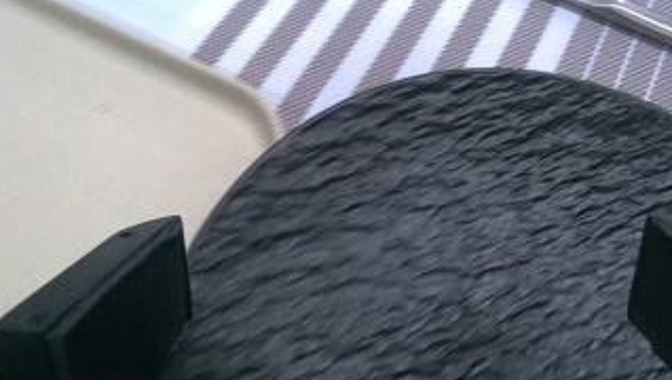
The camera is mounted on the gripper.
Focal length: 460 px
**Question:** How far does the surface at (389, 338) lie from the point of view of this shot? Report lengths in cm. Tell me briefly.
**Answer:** Around 13.5cm.

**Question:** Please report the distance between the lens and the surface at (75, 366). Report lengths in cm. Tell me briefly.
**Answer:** It's roughly 6.0cm from the lens.

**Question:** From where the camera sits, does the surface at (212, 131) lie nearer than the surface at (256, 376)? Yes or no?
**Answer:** No

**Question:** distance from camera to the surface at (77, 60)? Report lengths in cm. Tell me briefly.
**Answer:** Close to 19.7cm.

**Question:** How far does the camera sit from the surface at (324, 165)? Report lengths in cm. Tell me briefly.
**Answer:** Around 15.2cm.

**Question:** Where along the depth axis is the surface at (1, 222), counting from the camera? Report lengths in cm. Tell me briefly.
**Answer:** About 17.1cm.

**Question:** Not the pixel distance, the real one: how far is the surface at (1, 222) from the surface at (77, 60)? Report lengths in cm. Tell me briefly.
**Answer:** It comes to 7.1cm.

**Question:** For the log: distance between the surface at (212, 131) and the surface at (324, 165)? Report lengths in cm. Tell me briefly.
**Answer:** Roughly 5.3cm in a straight line.

